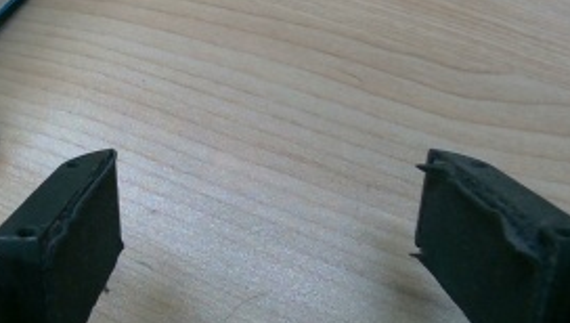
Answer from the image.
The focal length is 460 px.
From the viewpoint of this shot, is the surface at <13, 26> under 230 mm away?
Yes

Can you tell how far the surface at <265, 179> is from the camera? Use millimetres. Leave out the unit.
129

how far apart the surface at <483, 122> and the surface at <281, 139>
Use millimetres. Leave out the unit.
58

